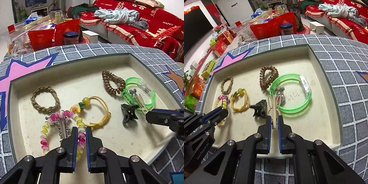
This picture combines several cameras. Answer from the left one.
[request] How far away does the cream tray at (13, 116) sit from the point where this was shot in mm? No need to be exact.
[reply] 121 mm
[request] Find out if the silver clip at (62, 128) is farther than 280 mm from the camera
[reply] nope
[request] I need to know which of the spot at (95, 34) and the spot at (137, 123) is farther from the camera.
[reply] the spot at (95, 34)
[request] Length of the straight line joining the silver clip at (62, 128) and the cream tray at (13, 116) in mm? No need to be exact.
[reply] 81 mm
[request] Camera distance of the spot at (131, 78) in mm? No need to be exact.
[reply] 213 mm
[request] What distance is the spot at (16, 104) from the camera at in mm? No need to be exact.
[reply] 149 mm
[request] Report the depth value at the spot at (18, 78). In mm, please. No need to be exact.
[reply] 154 mm
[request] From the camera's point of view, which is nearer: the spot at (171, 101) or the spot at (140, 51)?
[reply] the spot at (171, 101)
